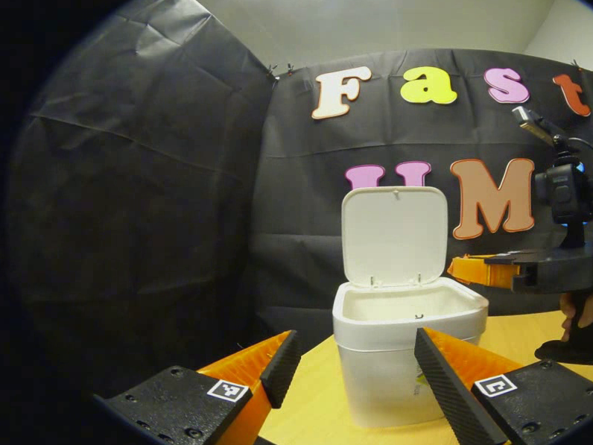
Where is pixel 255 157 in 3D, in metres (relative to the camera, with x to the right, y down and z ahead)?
(-0.187, -0.307, 0.966)

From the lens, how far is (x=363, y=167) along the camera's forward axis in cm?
81.6

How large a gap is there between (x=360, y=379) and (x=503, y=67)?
123.1cm

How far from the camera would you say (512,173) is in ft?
1.695

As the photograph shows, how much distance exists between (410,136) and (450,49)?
58.1 centimetres

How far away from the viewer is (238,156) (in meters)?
0.844

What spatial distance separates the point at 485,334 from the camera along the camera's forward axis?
43.2 cm

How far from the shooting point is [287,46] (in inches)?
58.13

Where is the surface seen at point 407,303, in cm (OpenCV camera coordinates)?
(20.1, 17.8, 38.3)

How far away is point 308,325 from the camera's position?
0.944 m

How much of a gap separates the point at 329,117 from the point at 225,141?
43.8 centimetres

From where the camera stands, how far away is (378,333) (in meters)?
0.228

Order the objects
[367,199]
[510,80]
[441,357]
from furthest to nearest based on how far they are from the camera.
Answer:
[510,80] > [367,199] > [441,357]

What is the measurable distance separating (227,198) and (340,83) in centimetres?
72.2

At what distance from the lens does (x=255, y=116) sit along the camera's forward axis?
3.034ft

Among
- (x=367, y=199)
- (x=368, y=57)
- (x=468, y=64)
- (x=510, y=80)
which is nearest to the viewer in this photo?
(x=367, y=199)

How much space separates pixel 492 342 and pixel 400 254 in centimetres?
43.0

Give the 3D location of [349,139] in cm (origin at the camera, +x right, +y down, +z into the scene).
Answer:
(18.9, -36.7, 84.1)

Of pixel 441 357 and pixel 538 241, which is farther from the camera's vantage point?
pixel 538 241

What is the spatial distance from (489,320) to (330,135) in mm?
975

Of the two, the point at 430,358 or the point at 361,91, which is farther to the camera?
the point at 361,91

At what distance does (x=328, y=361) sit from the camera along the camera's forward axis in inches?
21.15
